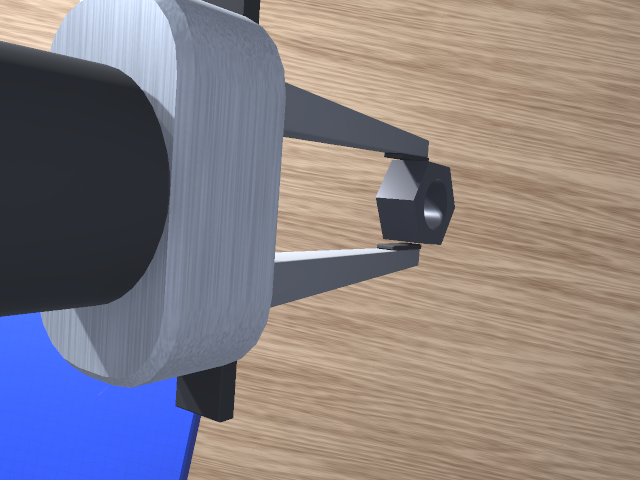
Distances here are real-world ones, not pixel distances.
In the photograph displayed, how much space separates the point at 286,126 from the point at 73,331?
0.253 ft

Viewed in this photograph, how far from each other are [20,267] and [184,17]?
0.060 metres

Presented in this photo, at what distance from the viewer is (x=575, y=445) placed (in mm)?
1153

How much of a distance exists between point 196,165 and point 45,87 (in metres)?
0.033

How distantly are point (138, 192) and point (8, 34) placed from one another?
1269 mm

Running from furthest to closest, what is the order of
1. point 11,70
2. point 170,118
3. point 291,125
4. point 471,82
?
point 471,82 > point 291,125 > point 170,118 > point 11,70

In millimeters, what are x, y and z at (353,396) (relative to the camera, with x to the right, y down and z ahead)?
(58, 272, 1162)

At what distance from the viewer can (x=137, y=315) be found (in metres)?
0.143

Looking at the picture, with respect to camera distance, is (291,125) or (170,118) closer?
(170,118)

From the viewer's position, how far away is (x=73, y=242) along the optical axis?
118 millimetres

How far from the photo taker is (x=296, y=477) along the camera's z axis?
3.778 feet

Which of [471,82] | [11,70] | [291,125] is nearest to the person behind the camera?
[11,70]

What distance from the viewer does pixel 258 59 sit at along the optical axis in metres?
0.152

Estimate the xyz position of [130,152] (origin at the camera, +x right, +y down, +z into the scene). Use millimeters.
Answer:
(-35, -16, 125)

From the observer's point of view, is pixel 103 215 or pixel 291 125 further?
pixel 291 125

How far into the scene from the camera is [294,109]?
0.188 metres

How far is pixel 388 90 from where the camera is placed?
3.955 ft

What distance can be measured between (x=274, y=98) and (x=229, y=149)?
19mm

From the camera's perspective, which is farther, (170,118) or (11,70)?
(170,118)

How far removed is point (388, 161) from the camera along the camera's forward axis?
3.921 feet

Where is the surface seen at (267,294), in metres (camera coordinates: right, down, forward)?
(-0.013, 0.013, 0.161)

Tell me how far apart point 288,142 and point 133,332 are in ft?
3.519

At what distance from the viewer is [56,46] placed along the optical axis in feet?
0.521
